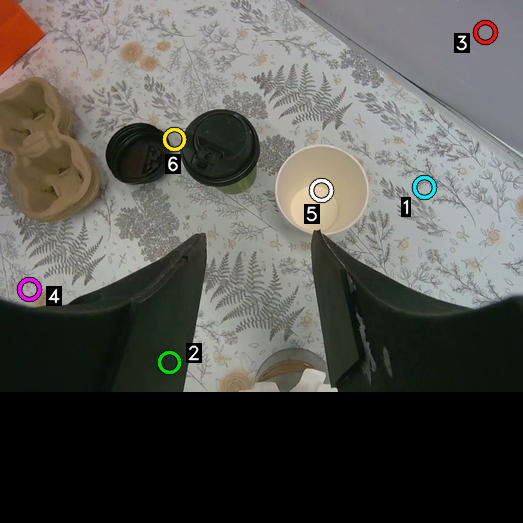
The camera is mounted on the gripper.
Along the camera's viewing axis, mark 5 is 412 mm out.
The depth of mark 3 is 359 mm.
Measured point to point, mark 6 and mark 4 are 297 mm apart.
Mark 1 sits 439 mm from the camera.
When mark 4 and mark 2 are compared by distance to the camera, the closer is mark 2.
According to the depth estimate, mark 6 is 488 mm from the camera.
